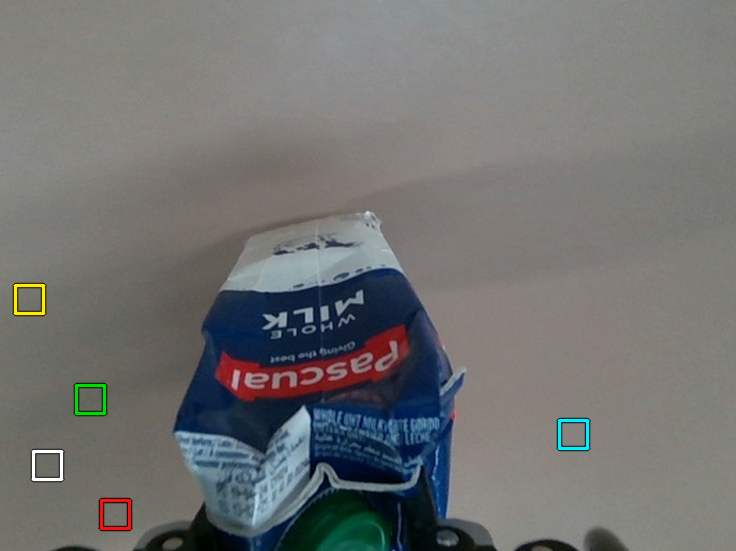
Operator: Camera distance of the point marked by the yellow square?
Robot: 36.1 cm.
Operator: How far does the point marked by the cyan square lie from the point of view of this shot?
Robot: 43.1 cm.
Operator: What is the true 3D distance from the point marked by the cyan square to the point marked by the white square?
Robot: 41.7 cm.
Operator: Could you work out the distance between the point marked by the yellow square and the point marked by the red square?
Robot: 19.1 cm.
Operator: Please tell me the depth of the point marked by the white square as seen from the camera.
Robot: 40.4 cm.
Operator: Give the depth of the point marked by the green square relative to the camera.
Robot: 38.9 cm.
